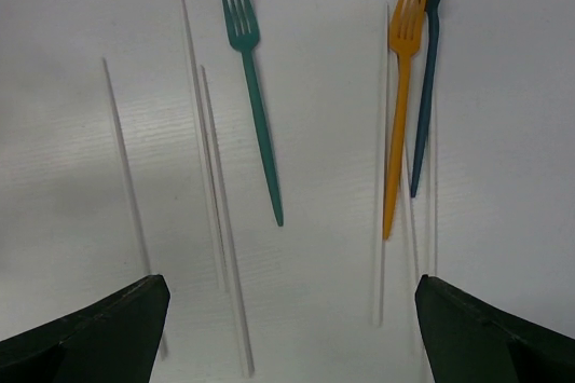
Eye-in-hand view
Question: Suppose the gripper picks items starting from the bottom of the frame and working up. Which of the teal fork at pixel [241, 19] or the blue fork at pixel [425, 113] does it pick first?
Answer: the blue fork

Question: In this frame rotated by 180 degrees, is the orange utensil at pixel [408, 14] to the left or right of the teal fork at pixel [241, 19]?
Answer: left

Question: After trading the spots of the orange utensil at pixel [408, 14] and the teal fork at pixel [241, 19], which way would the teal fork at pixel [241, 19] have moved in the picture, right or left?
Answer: right

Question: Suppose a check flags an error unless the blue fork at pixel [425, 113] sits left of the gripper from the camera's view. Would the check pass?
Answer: no

